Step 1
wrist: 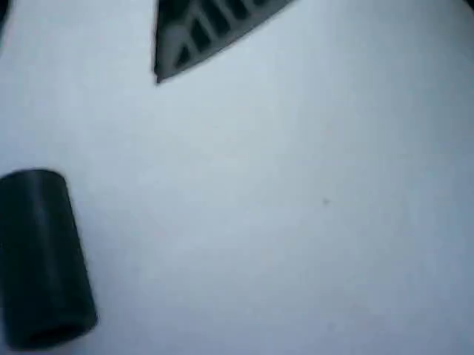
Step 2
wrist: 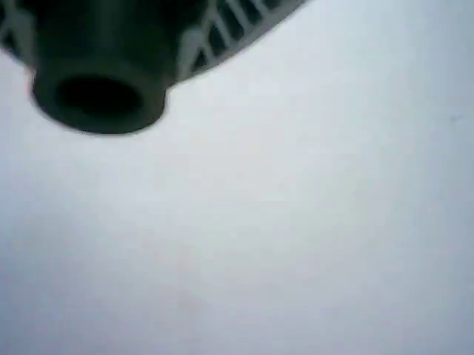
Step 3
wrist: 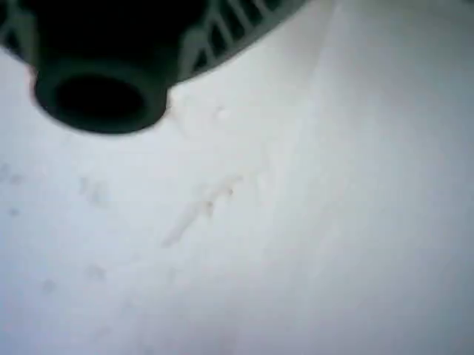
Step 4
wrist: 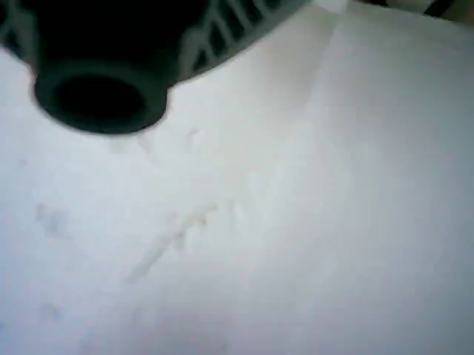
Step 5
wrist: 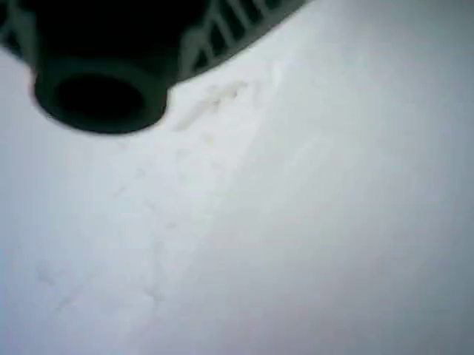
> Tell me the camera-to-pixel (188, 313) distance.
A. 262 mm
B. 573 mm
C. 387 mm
A. 262 mm
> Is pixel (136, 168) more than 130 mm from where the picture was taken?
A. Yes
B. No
A. Yes
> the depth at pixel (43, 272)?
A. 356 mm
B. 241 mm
B. 241 mm
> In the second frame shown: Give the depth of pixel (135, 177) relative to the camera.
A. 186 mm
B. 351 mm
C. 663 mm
A. 186 mm
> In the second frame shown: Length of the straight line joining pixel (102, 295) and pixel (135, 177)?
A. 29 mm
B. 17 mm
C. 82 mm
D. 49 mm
C. 82 mm
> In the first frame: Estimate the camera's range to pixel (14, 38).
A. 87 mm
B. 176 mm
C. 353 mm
B. 176 mm
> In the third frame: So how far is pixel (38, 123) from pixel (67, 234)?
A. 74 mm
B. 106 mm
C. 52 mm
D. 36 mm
A. 74 mm
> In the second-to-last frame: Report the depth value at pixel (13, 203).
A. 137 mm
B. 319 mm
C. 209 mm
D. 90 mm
C. 209 mm
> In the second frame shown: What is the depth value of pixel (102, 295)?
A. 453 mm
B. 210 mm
B. 210 mm
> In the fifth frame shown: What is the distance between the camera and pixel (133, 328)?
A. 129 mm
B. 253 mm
B. 253 mm
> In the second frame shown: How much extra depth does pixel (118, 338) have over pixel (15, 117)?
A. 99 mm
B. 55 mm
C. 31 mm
B. 55 mm
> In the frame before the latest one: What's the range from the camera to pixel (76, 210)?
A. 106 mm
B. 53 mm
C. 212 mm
C. 212 mm
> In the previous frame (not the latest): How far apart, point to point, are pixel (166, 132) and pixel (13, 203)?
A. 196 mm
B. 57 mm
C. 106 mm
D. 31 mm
C. 106 mm
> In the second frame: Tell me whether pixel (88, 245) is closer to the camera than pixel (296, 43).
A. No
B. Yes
A. No
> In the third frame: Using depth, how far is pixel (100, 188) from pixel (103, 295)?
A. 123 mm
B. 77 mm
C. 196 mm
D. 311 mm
B. 77 mm
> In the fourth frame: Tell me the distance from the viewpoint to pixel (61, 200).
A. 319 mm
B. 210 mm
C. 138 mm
B. 210 mm
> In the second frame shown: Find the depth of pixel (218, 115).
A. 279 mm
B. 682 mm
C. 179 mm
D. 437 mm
C. 179 mm
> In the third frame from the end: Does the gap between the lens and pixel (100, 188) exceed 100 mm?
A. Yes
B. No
A. Yes
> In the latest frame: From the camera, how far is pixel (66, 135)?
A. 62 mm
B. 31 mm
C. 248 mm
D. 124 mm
C. 248 mm
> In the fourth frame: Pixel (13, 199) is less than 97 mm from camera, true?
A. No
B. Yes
A. No
